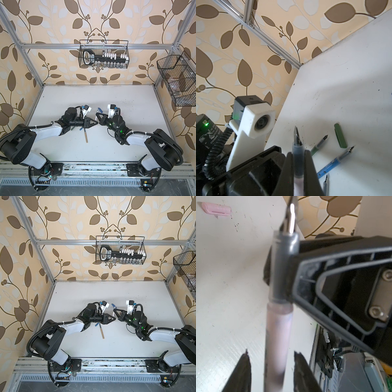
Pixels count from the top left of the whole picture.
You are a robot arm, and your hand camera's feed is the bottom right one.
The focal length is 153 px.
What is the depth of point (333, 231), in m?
0.618
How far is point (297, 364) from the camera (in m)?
0.081
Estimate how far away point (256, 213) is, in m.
0.383
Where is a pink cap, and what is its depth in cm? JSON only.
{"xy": [216, 208], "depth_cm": 27.7}
